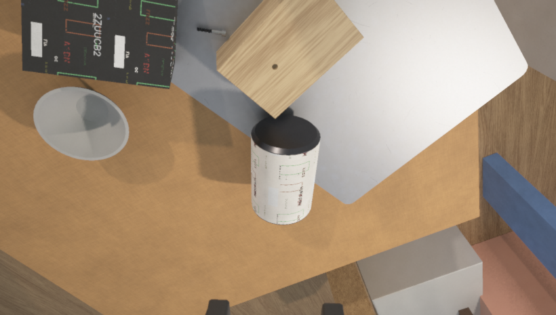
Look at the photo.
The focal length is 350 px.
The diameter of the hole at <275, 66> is 0.6 cm.
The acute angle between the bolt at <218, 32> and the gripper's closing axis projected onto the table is 10°.
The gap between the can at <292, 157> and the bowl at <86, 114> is 12.1 cm.
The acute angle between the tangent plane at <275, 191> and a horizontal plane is 24°.
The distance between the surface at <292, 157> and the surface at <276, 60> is 9.4 cm.
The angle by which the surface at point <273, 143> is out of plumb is 1°.
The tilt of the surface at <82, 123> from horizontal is 51°.
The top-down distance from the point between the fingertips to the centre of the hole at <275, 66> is 3.9 cm.
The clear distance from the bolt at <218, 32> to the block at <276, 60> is 0.4 cm.
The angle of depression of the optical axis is 51°.
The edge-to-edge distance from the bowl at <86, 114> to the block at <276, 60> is 10.1 cm.
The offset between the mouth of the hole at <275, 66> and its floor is 0.5 cm.
